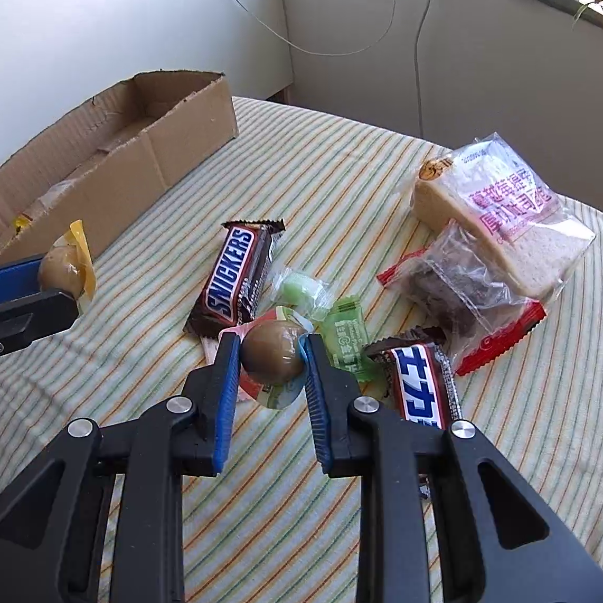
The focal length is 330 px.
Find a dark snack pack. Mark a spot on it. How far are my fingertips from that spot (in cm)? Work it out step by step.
Where the fingertips would meet: pixel (269, 350), depth: about 12.9 cm
Dark snack pack: pixel (228, 300), depth: about 16.4 cm
Forward = object depth - fingertip depth = 16.4 - 12.9 = 3.5 cm
Right of the fingertips: about -2.1 cm
Down from the fingertips: about -1.7 cm
Total distance = sqrt(forward^2 + right^2 + down^2) = sqrt(3.5^2 + (-2.1)^2 + (-1.7)^2) = 4.4 cm
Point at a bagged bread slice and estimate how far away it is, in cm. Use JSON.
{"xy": [483, 185], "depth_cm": 16.0}
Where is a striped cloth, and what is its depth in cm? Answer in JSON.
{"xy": [296, 164], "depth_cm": 25.5}
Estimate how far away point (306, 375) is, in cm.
11.2
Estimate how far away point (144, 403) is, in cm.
14.9
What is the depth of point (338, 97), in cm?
63.3
